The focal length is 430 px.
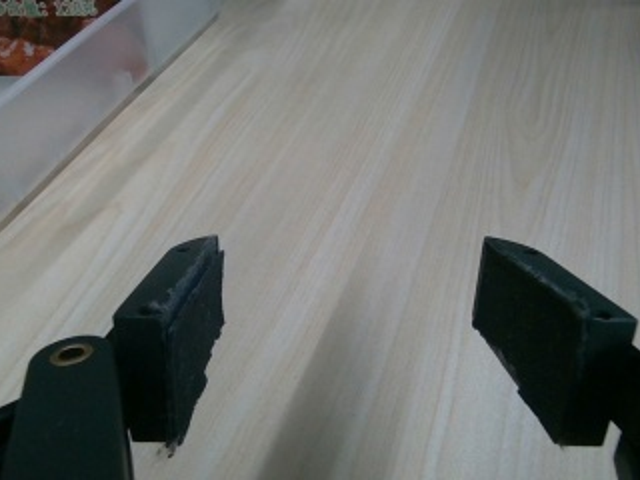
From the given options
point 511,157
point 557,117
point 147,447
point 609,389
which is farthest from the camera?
point 557,117

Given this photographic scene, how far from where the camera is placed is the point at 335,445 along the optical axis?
143mm

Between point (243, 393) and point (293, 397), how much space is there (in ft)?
0.057

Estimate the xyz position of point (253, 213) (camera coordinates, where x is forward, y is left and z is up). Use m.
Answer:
(0.192, 0.030, 0.012)

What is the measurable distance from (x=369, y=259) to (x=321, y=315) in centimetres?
3.4

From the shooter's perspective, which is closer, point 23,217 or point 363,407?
point 363,407

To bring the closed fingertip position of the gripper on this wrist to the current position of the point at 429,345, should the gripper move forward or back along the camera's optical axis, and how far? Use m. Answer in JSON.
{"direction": "forward", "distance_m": 0.054}

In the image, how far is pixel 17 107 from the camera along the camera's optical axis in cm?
15.2

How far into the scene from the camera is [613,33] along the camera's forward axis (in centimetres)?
31.3

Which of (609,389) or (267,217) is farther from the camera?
(267,217)

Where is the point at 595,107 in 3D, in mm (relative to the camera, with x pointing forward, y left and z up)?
(262, -165, 80)

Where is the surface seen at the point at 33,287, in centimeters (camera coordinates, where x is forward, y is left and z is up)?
(16.2, 11.0, -1.8)

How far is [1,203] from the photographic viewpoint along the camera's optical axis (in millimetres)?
166

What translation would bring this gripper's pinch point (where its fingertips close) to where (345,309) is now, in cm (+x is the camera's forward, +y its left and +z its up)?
(5.8, -0.2, -2.1)

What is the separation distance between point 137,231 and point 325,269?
0.081 metres

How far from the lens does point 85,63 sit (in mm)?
176

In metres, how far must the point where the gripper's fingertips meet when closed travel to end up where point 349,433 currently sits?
0.067

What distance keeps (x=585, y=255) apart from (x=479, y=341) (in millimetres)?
73

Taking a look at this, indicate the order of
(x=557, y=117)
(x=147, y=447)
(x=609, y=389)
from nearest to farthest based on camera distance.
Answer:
1. (x=609, y=389)
2. (x=147, y=447)
3. (x=557, y=117)

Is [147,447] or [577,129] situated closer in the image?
[147,447]

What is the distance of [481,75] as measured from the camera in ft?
0.880

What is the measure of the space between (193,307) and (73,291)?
11.1cm

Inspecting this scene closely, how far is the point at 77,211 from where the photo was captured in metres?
0.182

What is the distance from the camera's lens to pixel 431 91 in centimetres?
25.4

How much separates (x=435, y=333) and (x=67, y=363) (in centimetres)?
13.6

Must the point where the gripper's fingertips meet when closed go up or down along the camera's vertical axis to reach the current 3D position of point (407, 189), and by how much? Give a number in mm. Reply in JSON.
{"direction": "up", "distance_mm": 31}

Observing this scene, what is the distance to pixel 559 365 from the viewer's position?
2.91 inches
